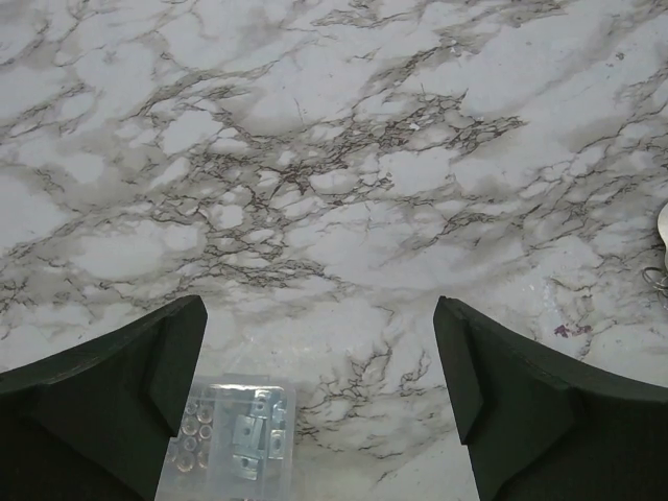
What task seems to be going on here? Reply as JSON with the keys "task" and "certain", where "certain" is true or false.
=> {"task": "possibly picking or sorting small parts from a clear compartment box", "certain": false}
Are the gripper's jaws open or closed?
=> The gripper is open, with a wide gap between its two dark jaws.
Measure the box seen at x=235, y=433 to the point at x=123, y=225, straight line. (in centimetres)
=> Best guess: 20.4 cm.
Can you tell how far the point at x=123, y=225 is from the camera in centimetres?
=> I'd estimate 34.9 cm.
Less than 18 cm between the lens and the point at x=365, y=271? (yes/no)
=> No
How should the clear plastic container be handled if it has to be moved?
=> Keep it level and grip it gently by its sides so the small parts inside don't spill.
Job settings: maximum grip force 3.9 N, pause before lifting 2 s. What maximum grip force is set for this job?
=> The maximum grip force is set to 3.9 N.
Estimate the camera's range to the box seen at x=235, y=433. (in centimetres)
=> Roughly 25.8 cm from the viewpoint.
